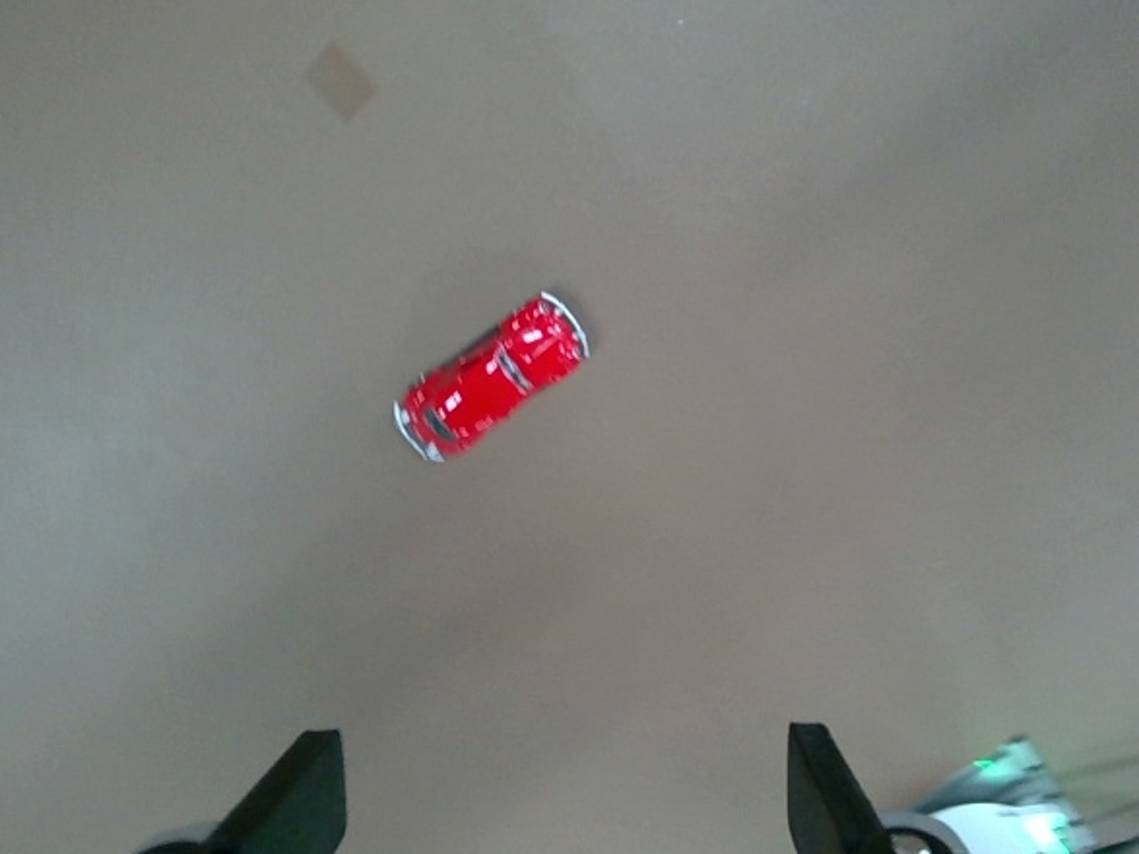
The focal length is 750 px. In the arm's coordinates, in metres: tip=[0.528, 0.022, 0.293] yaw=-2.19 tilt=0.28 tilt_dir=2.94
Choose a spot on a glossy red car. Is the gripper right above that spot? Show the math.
Glossy red car: pixel (458, 400)
Where the gripper would land: (538, 390)
Error right in the image ≈ -0.044 m
Error up in the image ≈ 0.003 m
Image right, in the arm's axes = (cos(yaw), sin(yaw)) = (cos(-2.19), sin(-2.19)) = (-0.580, -0.814)
Image up, in the arm's axes = (-sin(yaw), cos(yaw)) = (0.814, -0.580)
Move = error right × image right + error up × image up = -0.044 × (-0.580, -0.814) + 0.003 × (0.814, -0.580) = (0.028, 0.034) m
New position = tip + move = (0.528, 0.022) + (0.028, 0.034) = (0.556, 0.056) m
Length of the move = √(0.028² + 0.034²) = 0.044 m
Lined up (within 0.02 m)? 0.044 ≥ 0.02, so no
